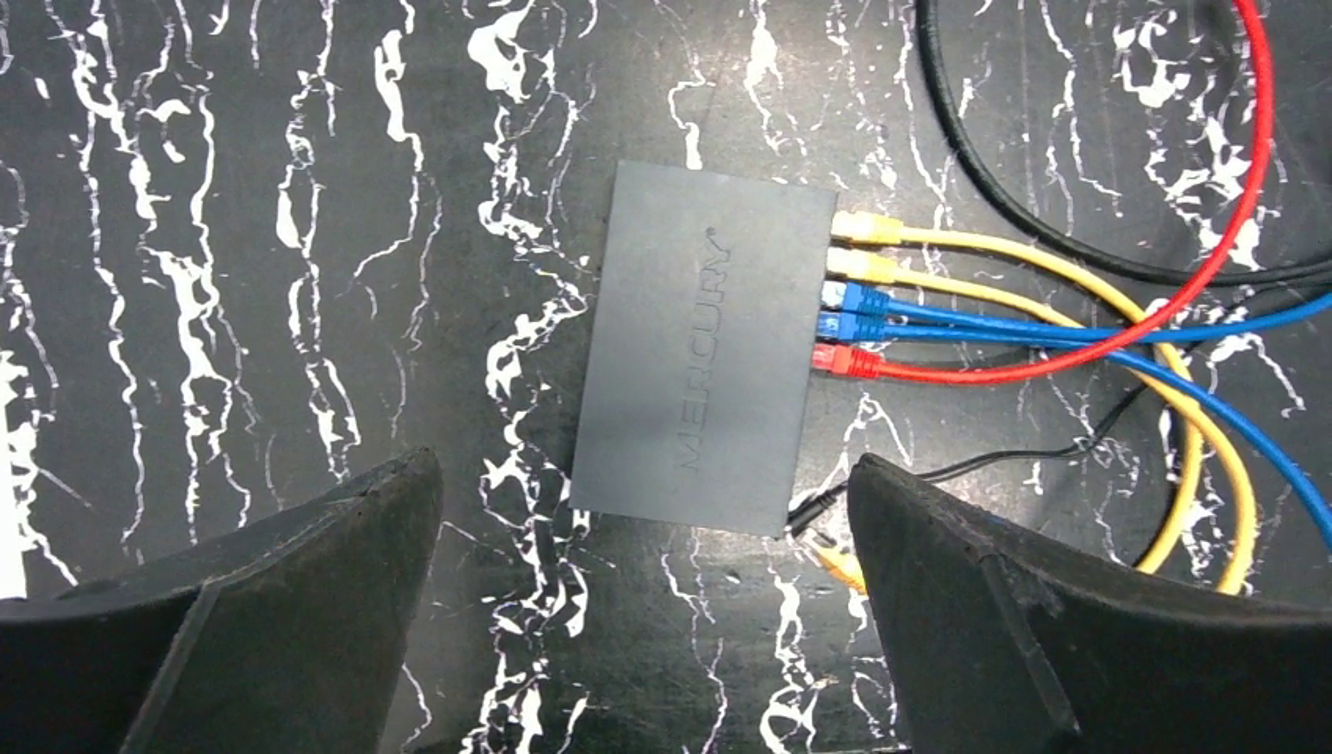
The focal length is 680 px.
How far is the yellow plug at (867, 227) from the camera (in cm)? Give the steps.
Physical span ≈ 3.0 cm
Edges: (833, 224), (899, 231)
Span in pixels = √((899 − 833)² + (231 − 224)²) = 66 px
Distance from the camera = focal length × physical span / span in pixels = 680 × 3.0 / 66 = 30.9 cm
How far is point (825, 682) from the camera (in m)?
0.336
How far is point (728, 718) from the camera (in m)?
0.337
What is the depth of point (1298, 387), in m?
0.328
